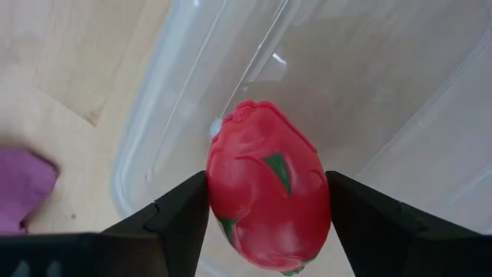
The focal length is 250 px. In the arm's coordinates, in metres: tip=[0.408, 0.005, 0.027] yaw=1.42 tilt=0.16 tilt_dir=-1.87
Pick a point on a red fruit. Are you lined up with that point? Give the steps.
Red fruit: pixel (269, 193)
Going straight down, the gripper lands at: (271, 184)
Offset right in the picture ≈ 0.001 m
Offset up in the picture ≈ 0.008 m, ignoring height (the point only appears below the landing spot because of the viewpoint)
Picture right, in the arm's axes = (cos(yaw), sin(yaw)) = (cos(1.42), sin(1.42)) = (0.150, 0.989)
Picture up, in the arm's axes = (-sin(yaw), cos(yaw)) = (-0.989, 0.150)
Move = offset right · picture right + offset up · picture up = 0.001 · (0.150, 0.989) + 0.008 · (-0.989, 0.150) = (-0.008, 0.002) m
Target = tip + move = (0.408, 0.005) + (-0.008, 0.002) = (0.400, 0.007) m
Distance to move = √((-0.008)² + 0.002²) = 0.008 m
Lined up (within 0.02 m)? 0.008 < 0.02, so yes
